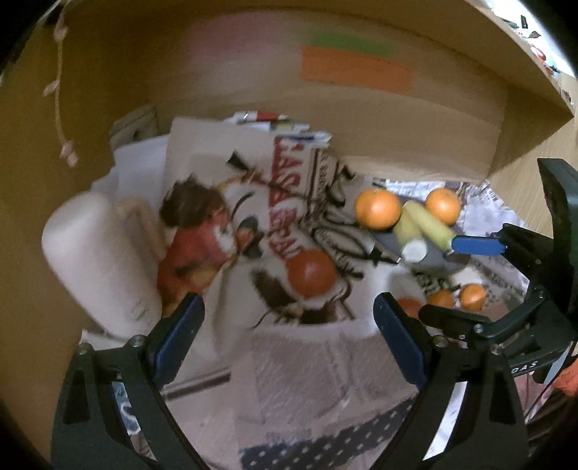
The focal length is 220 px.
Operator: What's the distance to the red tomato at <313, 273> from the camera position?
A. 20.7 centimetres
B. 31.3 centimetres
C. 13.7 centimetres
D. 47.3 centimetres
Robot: A. 20.7 centimetres
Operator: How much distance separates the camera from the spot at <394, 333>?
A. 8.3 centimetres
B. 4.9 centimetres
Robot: A. 8.3 centimetres
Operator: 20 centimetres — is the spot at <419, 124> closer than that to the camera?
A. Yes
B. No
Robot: B. No
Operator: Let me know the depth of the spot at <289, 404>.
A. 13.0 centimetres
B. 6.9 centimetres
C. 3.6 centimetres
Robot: A. 13.0 centimetres
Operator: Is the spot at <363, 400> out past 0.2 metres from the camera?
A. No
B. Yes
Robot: A. No
